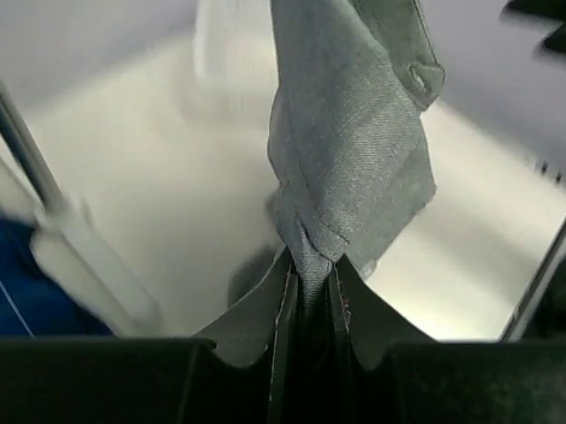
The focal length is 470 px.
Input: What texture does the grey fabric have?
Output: It has a fine, ribbed or woven-looking texture.
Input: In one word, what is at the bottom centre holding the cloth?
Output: Gripper
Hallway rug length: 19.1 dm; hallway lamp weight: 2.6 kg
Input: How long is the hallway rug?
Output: The hallway rug is 19.1 dm long.
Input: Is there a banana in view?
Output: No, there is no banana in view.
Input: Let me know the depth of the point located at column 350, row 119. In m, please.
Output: 0.110 metres.
